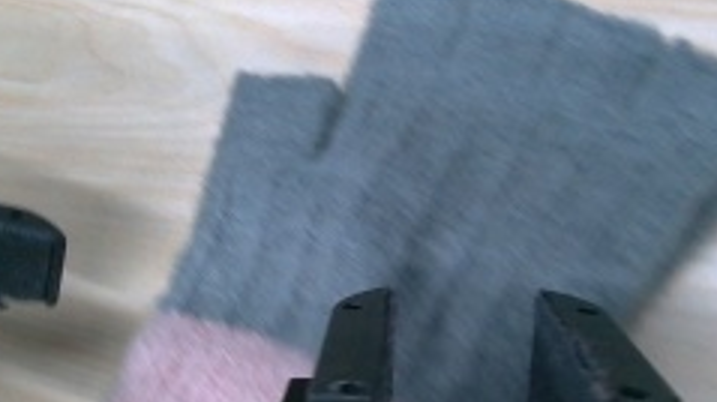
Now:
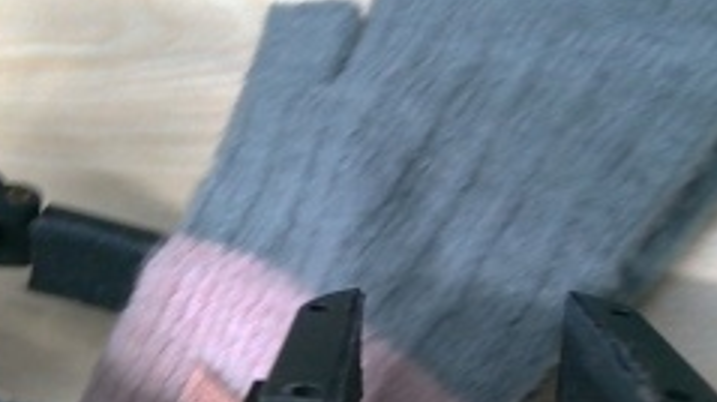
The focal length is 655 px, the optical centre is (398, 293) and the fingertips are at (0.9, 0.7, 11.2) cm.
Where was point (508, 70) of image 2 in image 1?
[495, 159]
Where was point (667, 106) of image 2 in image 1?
[642, 200]
